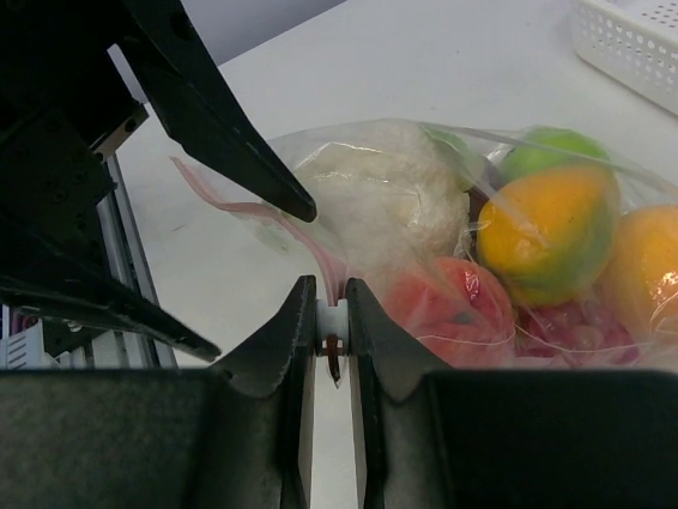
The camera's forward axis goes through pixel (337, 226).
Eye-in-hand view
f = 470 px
Using the camera axes x right, y down, z forward, what are the x, y, z coordinates of the mango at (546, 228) in millimetres? -> (109, 1, 243)
